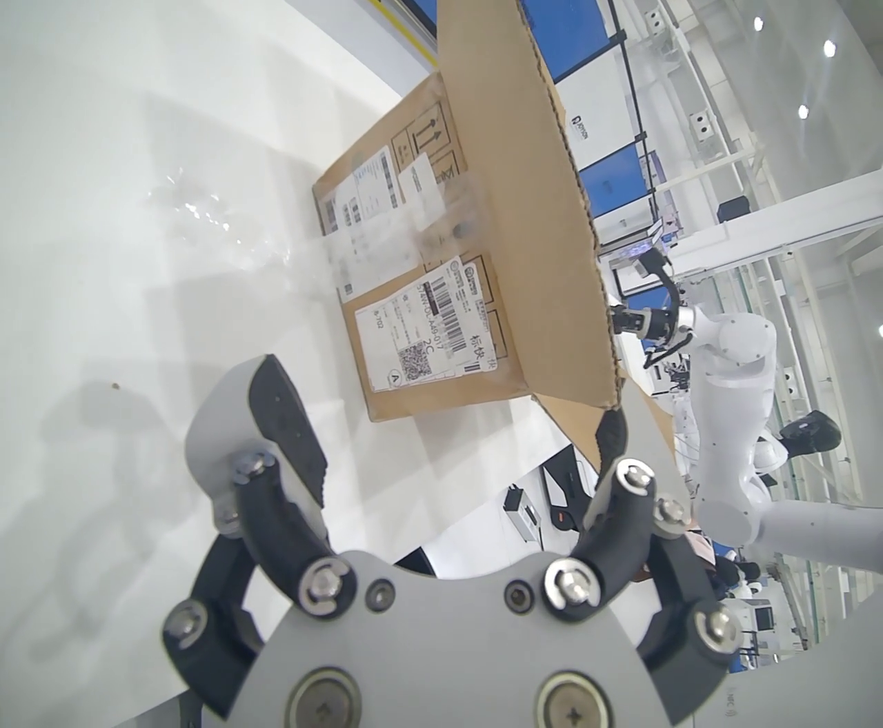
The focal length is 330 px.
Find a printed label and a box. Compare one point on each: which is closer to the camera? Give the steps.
Printed label: pixel (430, 332), depth ≈ 24.9 cm
Box: pixel (485, 122), depth ≈ 16.8 cm
Comparison: 16.8 < 24.9
Closer to the camera: box
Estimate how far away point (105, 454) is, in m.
0.162
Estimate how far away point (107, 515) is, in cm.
15.7
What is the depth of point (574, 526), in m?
1.889
